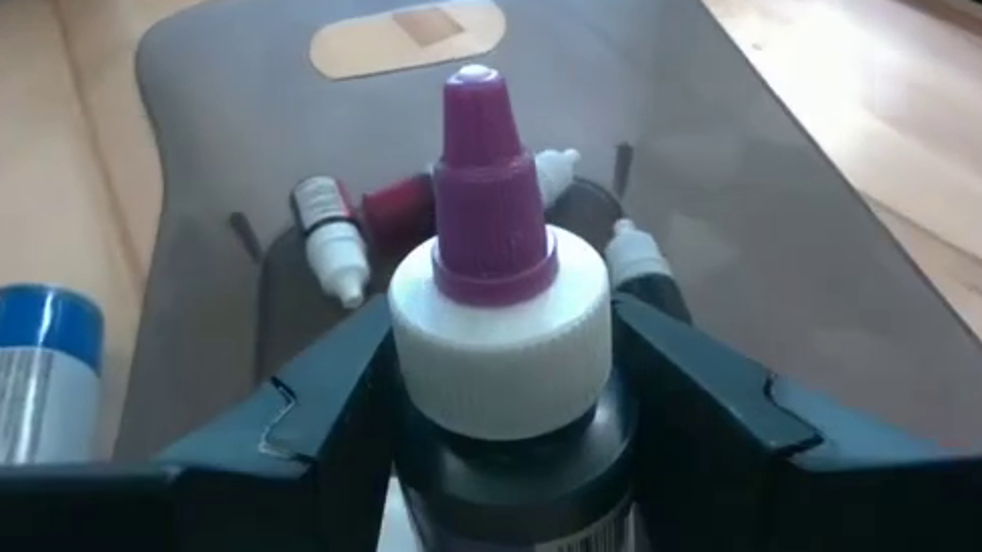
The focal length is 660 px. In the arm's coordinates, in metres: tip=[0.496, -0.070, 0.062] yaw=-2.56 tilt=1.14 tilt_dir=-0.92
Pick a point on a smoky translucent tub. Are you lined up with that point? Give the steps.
Smoky translucent tub: at (758, 241)
Where the gripper would land if lowered vertically: (516, 333)
Offset right in the image ≈ 0.076 m
Offset up in the image ≈ 0.077 m
Image right, in the arm's axes = (cos(yaw), sin(yaw)) = (cos(-2.56), sin(-2.56)) = (-0.836, -0.549)
Image up, in the arm's axes = (-sin(yaw), cos(yaw)) = (0.549, -0.836)
Move = offset right × image right + offset up × image up = 0.076 × (-0.836, -0.549) + 0.077 × (0.549, -0.836) = (-0.021, -0.106) m
Target = tip + move = (0.496, -0.070) + (-0.021, -0.106) = (0.475, -0.176) m
Length of the move = √((-0.021)² + (-0.106)²) = 0.108 m
Lined up (within 0.02 m)? 0.108 ≥ 0.02, so no
